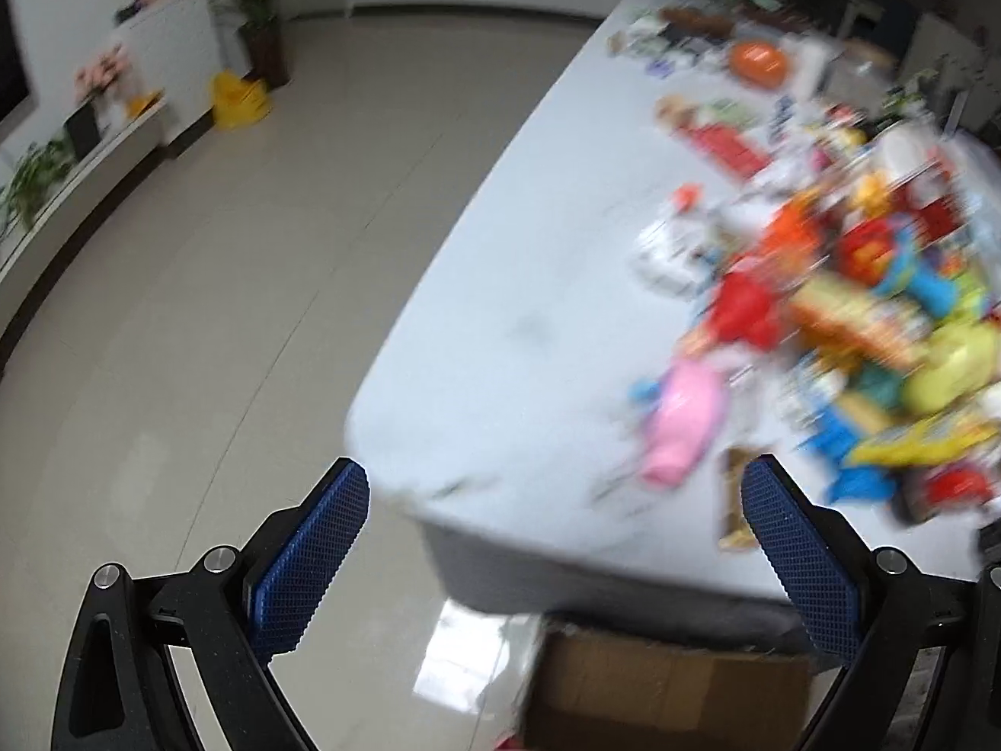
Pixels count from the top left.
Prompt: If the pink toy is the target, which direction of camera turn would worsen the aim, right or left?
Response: Left

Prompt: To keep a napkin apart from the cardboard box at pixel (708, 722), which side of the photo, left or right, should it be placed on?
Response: Left

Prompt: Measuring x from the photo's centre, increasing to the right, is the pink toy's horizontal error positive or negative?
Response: Positive

